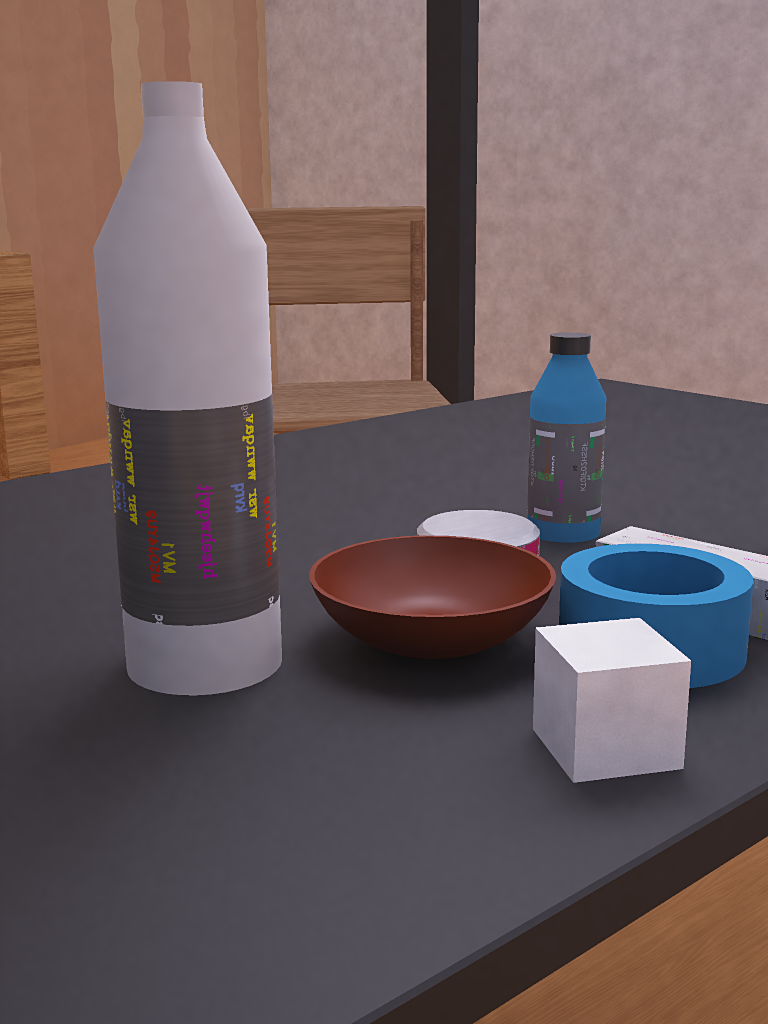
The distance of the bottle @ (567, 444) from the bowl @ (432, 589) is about 18.2 cm.
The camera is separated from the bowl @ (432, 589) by 72.4 cm.
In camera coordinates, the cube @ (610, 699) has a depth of 50.6 cm.
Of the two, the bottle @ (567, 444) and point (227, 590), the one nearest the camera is point (227, 590).
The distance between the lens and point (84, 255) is 401.2 cm.
